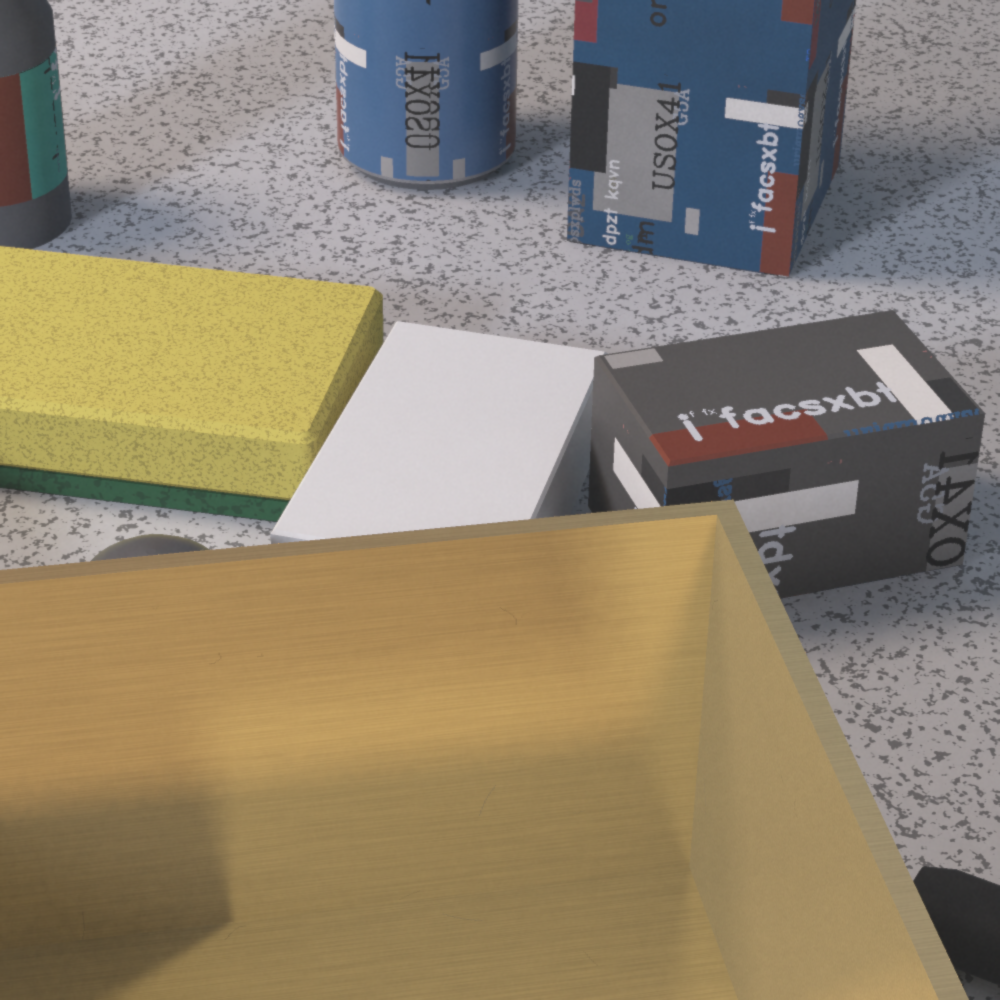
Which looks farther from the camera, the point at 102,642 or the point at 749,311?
the point at 749,311

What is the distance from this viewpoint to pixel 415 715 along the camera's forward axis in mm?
446

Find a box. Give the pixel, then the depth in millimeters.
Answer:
[797,445], 534 millimeters

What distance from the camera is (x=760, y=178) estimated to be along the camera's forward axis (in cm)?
66.6

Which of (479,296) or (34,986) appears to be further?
(479,296)

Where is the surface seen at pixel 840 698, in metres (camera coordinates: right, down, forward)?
(0.073, 0.042, 0.529)

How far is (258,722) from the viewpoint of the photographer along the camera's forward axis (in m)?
0.441

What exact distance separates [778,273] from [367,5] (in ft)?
0.449

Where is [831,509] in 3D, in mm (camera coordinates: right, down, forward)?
(73, 2, 547)

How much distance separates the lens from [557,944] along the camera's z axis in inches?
18.22

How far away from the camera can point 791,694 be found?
1.303 feet

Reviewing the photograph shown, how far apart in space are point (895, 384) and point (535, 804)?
0.147 meters

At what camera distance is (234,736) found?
1.448ft

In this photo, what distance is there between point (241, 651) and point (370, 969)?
0.226ft

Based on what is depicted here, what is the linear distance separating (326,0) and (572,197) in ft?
0.613

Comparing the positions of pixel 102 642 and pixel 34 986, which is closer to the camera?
pixel 102 642

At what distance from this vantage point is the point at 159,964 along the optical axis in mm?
457

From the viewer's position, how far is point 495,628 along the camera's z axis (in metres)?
0.439
